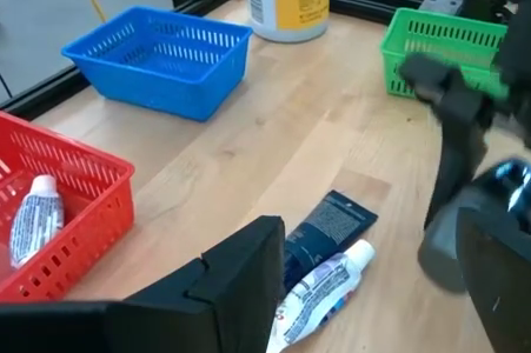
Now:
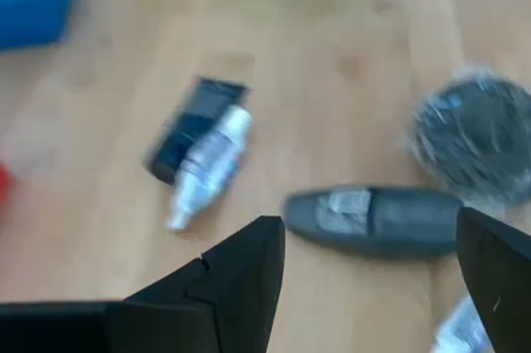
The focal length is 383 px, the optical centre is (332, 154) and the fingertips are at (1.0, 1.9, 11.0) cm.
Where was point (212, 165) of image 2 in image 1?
[320, 293]
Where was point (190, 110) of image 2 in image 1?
[314, 221]
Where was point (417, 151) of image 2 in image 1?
out of view
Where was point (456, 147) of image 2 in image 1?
out of view
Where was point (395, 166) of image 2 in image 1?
out of view
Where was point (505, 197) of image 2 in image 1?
out of view
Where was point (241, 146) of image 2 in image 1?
[354, 280]
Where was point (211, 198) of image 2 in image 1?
[307, 334]
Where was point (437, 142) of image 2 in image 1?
out of view
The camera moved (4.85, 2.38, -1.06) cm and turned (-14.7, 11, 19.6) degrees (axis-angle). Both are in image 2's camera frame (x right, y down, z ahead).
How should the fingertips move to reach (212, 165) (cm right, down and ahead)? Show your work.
Match in image 1: (320, 293)
Lens distortion: small
Without the rotation = (320, 293) rotated by (14.7, -11, -19.6) degrees = (278, 200)
Parallax in x = 278 - 212 = 66 px
Pixels from centre = 278 - 332 = -54 px
Depth = (focal length × move right - pixels from centre × move ahead) / parallax = (383 × 4.85 - (-54) × (-1.06)) / 66 = (1857.55 - 57.24) / 66 = 1800.31 / 66 = 27.3 cm
Right of the camera = (x - centre x) × depth / focal length = (212 - 332) × 27.3 / 383 = -8.6 cm
Down from the camera = (y - centre y) × depth / focal length = (165 - 154) × 27.3 / 383 = 0.8 cm
From the fingertips = (right, down, depth) - fingertips = (-8.6, 0.8, 27.3) - (1.0, 1.9, 11.0) = (-9.6, -1.1, 16.3) cm
Between the fingers? no
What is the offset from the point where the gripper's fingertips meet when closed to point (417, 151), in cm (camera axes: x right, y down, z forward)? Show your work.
Match in image 1: out of view, so can't triangulate
Estimated depth ≈ 25.8 cm
Right of the camera = (x - centre x) × depth / focal length = (417 - 332) × 25.8 / 383 = 5.7 cm
Down from the camera = (y - centre y) × depth / focal length = (151 - 154) × 25.8 / 383 = -0.2 cm
From the fingertips = (right, down, depth) - fingertips = (5.7, -0.2, 25.8) - (1.0, 1.9, 11.0) = (4.7, -2.1, 14.8) cm
Between the fingers? no
